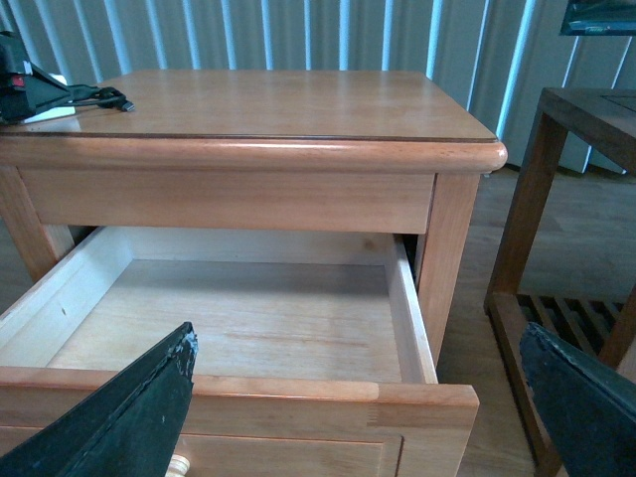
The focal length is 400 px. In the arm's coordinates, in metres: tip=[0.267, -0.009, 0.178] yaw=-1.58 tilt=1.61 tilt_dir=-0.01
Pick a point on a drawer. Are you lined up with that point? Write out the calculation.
Drawer: pixel (332, 348)
Going straight down, the gripper lands: below the picture
Error right in the picture ≈ 0.000 m
Error up in the picture ≈ 0.226 m
Picture right, in the arm's axes = (cos(yaw), sin(yaw)) = (cos(-1.58), sin(-1.58)) = (-0.009, -1.000)
Picture up, in the arm's axes = (-sin(yaw), cos(yaw)) = (1.000, -0.009)
Move = error right * picture right + error up * picture up = 0.000 * (-0.009, -1.000) + 0.226 * (1.000, -0.009) = (0.226, -0.002) m
Target = tip + move = (0.267, -0.009) + (0.226, -0.002) = (0.493, -0.011) m
Length of the move = sqrt(0.226^2 + (-0.002)^2) = 0.226 m
Lined up (within 0.02 m)? 0.226 >= 0.02, so no
